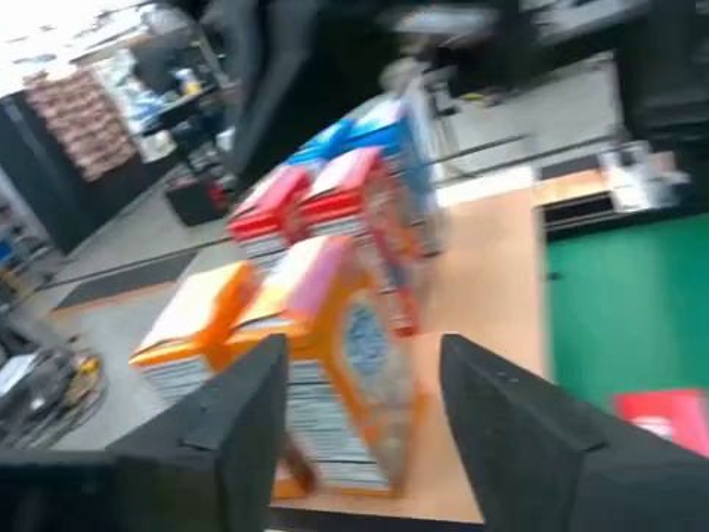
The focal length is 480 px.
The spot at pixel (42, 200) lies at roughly 180 in from the camera.
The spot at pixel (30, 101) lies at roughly 178 in from the camera.
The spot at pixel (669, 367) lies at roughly 17 in from the camera.
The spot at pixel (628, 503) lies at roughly 2 in from the camera.
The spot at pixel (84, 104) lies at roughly 197 in from the camera.
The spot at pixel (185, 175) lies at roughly 167 in from the camera.
